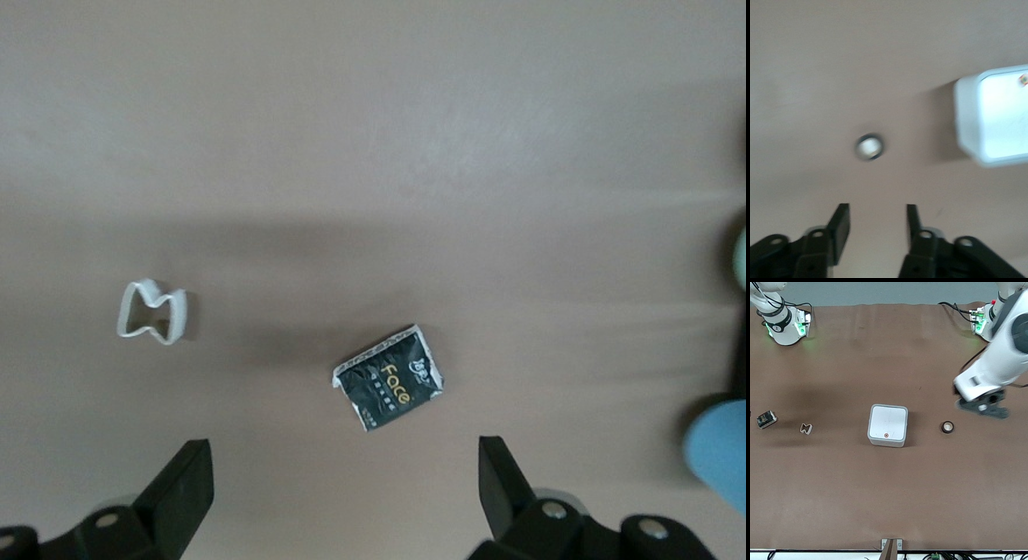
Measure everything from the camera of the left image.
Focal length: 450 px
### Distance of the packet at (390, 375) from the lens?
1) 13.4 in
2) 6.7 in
1) 13.4 in

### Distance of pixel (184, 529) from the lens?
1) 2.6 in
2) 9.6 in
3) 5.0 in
3) 5.0 in

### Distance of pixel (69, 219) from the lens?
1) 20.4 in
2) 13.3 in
2) 13.3 in

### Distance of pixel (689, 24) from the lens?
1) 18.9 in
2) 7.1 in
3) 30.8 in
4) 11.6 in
4) 11.6 in

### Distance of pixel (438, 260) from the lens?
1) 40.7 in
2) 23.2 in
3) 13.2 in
3) 13.2 in

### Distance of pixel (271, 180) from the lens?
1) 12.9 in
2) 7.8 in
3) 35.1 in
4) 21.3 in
1) 12.9 in

